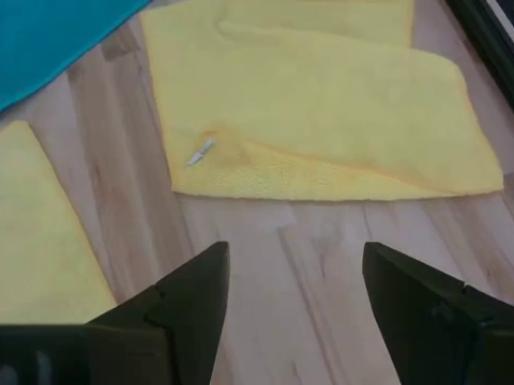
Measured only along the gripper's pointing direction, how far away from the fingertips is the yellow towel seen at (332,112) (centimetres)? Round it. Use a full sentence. Along where the gripper points, the separation between its tips and the yellow towel seen at (332,112) is 25 cm.
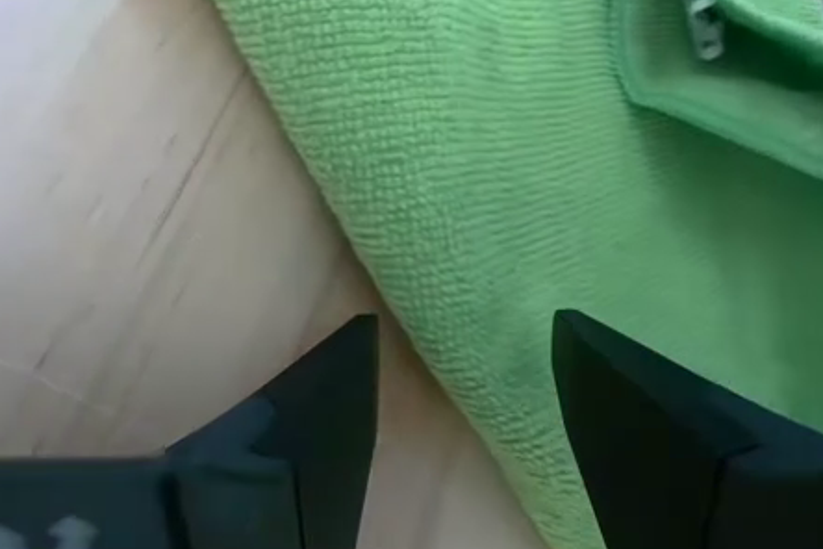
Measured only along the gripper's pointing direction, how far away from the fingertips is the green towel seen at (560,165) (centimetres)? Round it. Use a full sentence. Along where the gripper points, the separation between its tips and the green towel seen at (560,165) is 4 cm.
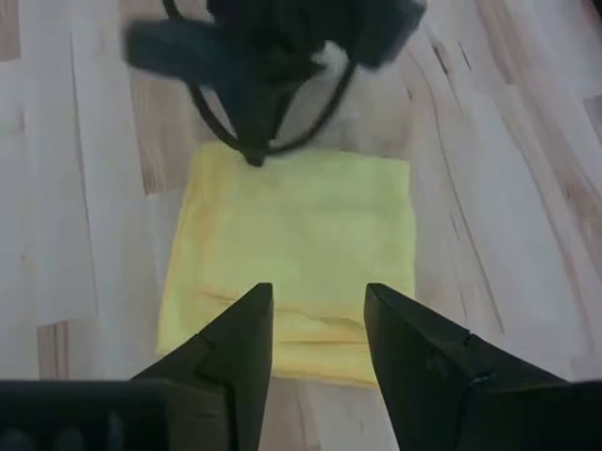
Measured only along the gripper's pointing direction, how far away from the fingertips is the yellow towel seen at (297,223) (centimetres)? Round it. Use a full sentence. Along where the gripper points, the separation between its tips and the yellow towel seen at (297,223) is 18 cm.
